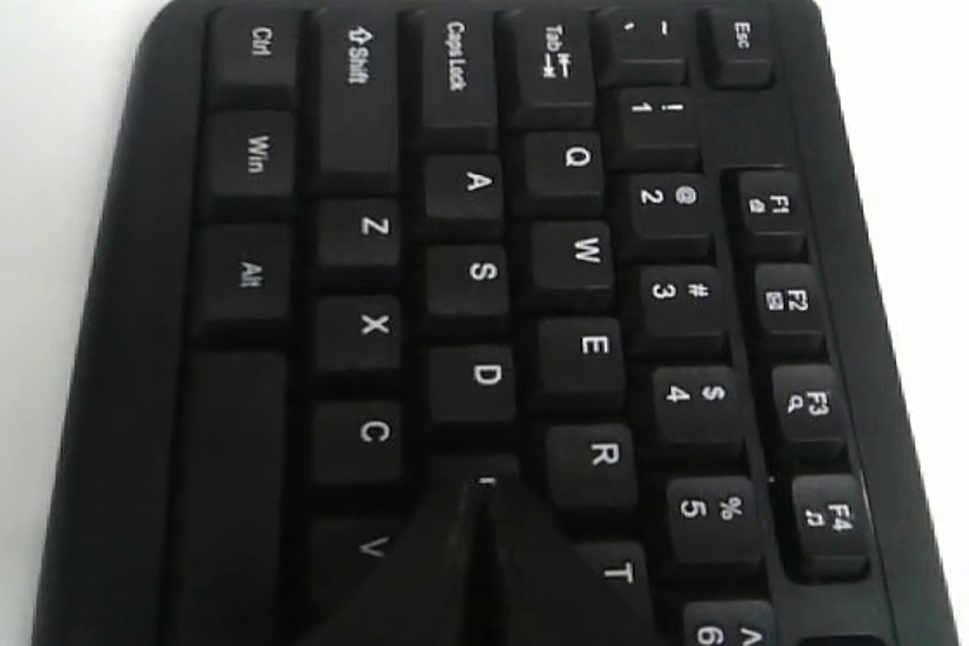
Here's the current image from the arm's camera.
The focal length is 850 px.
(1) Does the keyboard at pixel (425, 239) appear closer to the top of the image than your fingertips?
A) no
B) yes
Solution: B) yes
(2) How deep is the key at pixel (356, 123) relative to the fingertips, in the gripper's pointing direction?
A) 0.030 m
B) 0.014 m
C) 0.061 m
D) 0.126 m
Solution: C) 0.061 m
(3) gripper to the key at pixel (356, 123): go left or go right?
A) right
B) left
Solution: B) left
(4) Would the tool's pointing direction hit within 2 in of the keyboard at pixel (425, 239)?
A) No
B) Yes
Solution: B) Yes
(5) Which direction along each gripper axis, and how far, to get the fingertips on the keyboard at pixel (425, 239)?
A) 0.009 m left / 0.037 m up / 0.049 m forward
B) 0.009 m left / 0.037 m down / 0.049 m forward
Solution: A) 0.009 m left / 0.037 m up / 0.049 m forward
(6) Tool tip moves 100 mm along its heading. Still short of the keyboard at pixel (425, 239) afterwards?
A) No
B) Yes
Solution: A) No
